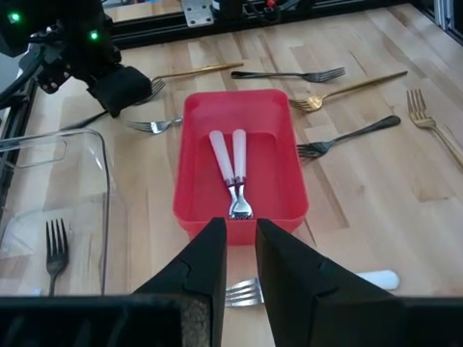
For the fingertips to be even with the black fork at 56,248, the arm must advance 20.1 cm.
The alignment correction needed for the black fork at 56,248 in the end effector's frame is 18.5 cm left and 13.8 cm down.
